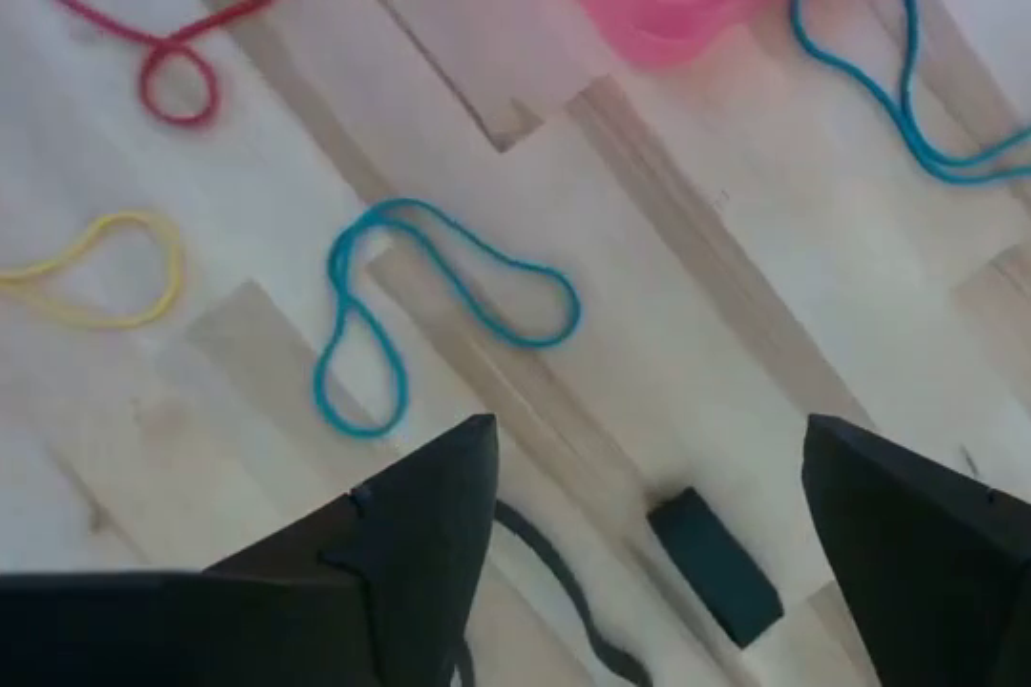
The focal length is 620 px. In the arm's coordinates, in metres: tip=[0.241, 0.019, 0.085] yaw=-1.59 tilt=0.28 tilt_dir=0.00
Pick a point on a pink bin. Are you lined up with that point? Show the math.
Pink bin: pixel (655, 29)
Where the gripper would land: (637, 373)
Error right in the picture: about 0.005 m
Error up in the picture: about 0.113 m
Picture right, in the arm's axes = (cos(yaw), sin(yaw)) = (cos(-1.59), sin(-1.59)) = (-0.019, -1.000)
Picture up, in the arm's axes = (-sin(yaw), cos(yaw)) = (1.000, -0.019)
Move = error right * picture right + error up * picture up = 0.005 * (-0.019, -1.000) + 0.113 * (1.000, -0.019) = (0.113, -0.007) m
Target = tip + move = (0.241, 0.019) + (0.113, -0.007) = (0.354, 0.012) m
Length of the move = sqrt(0.113^2 + (-0.007)^2) = 0.113 m
Lined up (within 0.02 m)? 0.113 >= 0.02, so no
